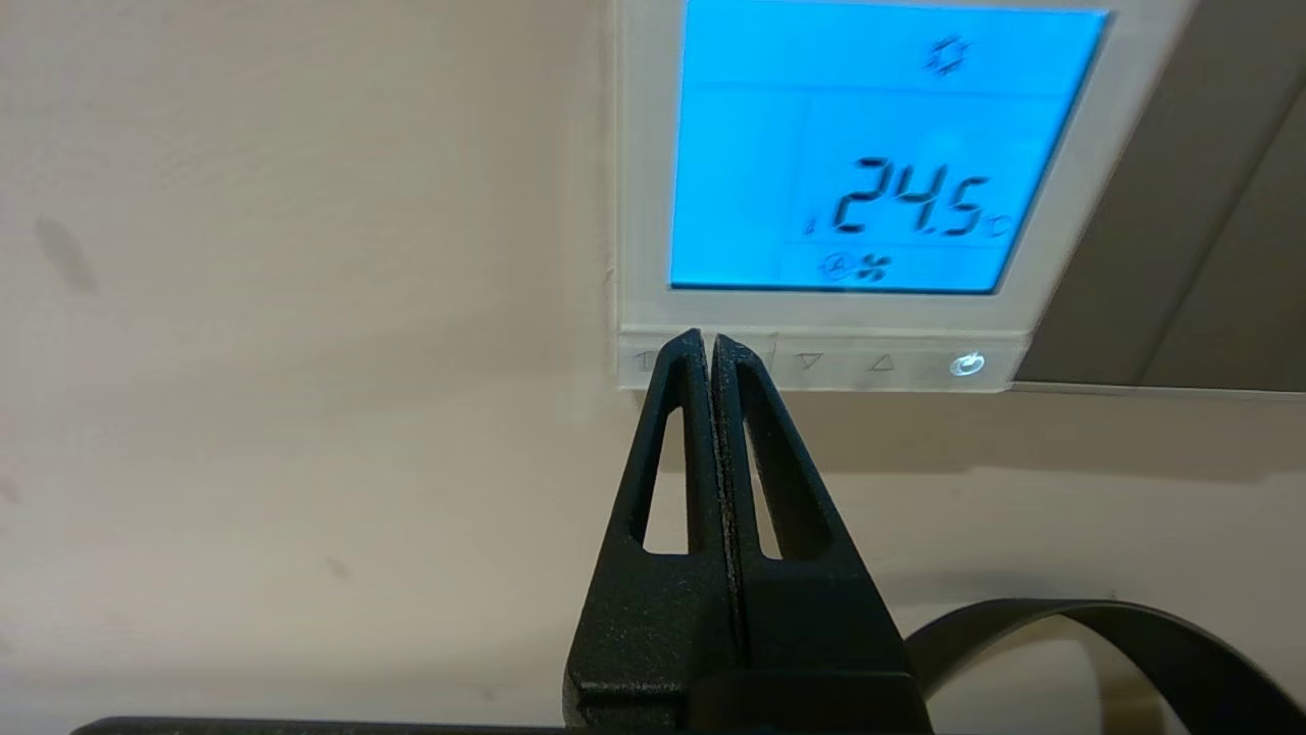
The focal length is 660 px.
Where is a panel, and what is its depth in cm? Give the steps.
Position in the image: (644, 204)
Edge pixels: (617, 196), (1100, 196)
Span in the image = 1100 - 617 = 483 px
Real span ≈ 8.5 cm
Depth = focal length · real span / span in the image = 660 · 8.5 / 483 = 11.6 cm
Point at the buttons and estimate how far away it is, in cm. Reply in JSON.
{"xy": [876, 361], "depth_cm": 13.6}
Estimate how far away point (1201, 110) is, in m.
0.111
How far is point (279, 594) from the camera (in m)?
0.215
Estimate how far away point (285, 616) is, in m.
0.223
